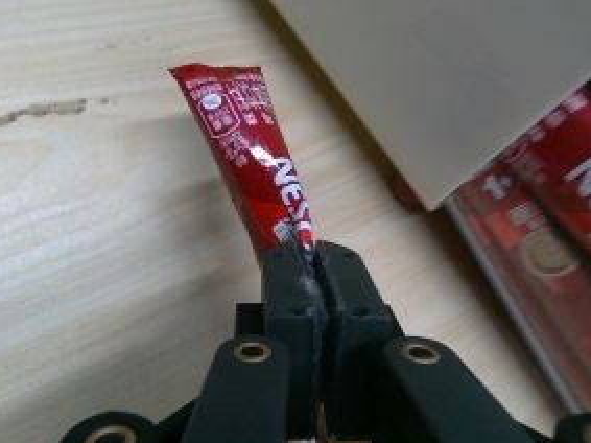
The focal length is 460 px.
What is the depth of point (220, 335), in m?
0.13
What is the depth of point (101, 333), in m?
0.12
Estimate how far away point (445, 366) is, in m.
0.07
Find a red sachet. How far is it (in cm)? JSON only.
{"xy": [226, 90], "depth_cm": 10.9}
